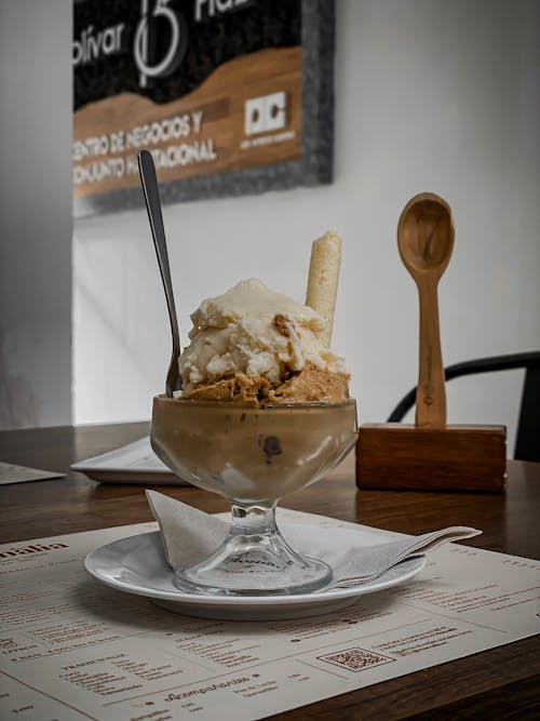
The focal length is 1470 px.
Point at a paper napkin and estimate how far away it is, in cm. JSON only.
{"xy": [343, 562], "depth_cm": 76.8}
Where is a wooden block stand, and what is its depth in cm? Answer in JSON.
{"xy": [431, 457], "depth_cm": 108.9}
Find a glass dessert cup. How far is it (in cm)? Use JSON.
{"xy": [252, 482], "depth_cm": 71.9}
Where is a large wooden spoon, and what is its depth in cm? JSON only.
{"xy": [426, 272], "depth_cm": 110.7}
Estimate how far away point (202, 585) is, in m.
0.708
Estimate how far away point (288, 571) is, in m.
0.733
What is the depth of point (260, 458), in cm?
71.0
